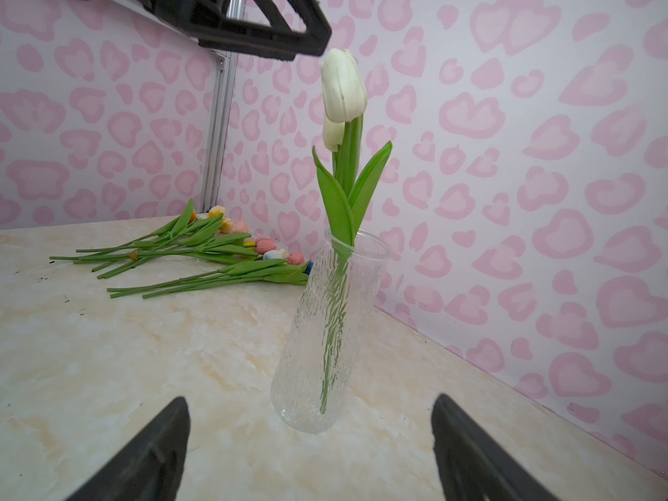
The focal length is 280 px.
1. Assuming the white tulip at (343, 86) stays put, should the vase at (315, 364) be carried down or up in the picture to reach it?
Up
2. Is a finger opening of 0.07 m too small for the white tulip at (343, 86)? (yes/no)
No
